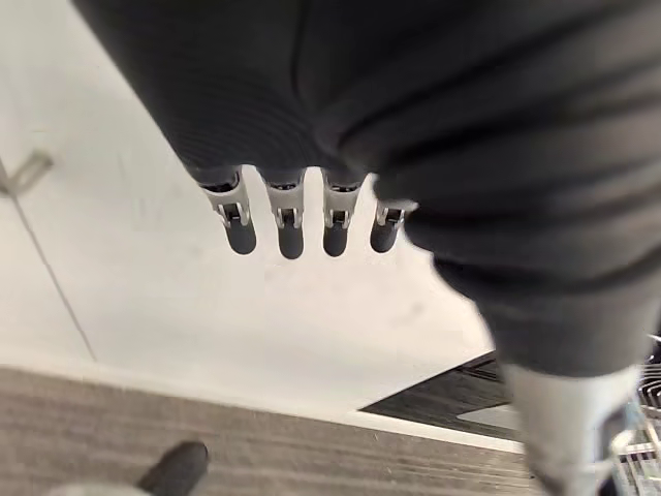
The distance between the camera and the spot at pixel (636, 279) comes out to 6.2 cm.
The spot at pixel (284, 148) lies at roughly 7.7 cm from the camera.
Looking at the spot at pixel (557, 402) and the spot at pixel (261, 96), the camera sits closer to the spot at pixel (261, 96).
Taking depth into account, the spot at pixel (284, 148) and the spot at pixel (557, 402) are 10.1 cm apart.
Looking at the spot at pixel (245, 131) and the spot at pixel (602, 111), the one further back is the spot at pixel (245, 131).
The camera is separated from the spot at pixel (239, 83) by 6.1 cm.
